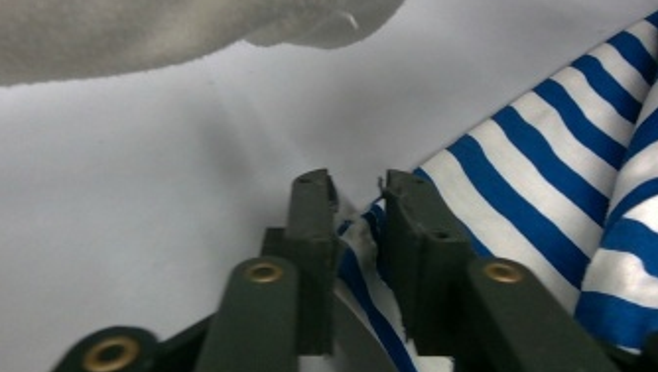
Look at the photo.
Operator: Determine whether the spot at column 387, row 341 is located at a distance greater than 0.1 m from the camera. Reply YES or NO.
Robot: NO
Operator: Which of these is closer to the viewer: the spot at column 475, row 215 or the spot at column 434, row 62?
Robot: the spot at column 475, row 215
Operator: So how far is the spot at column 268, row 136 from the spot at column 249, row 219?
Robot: 0.028 m
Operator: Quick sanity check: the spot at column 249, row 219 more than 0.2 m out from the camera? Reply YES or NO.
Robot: NO
